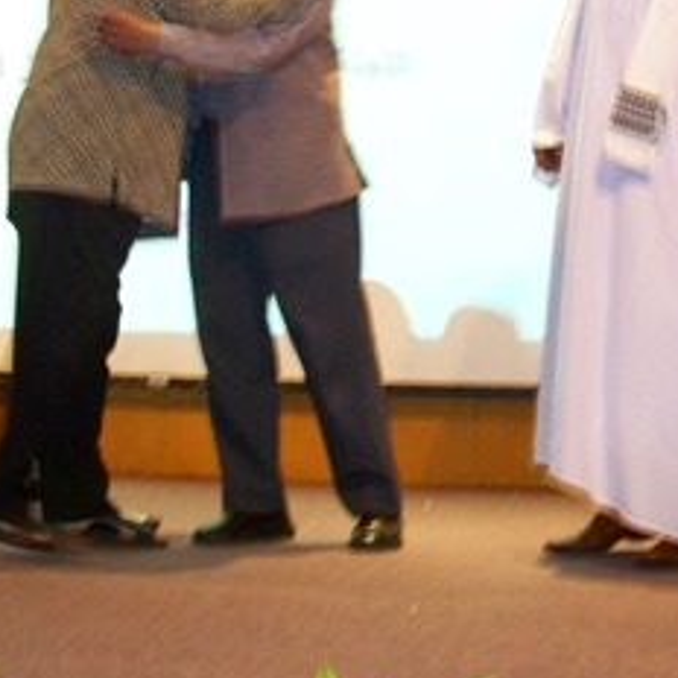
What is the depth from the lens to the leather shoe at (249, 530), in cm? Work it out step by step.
Edge pixels: (192, 533), (294, 527)
True size parallel to the image plane ~ 22.8 cm
Size in pixels = sqrt((294 - 192)**2 + (533 - 527)**2) = 102 px
Focal length ~ 1780 px
Distance from the camera = focal length * true size / size in pixels = 1780 * 22.8 / 102 = 397.9 cm
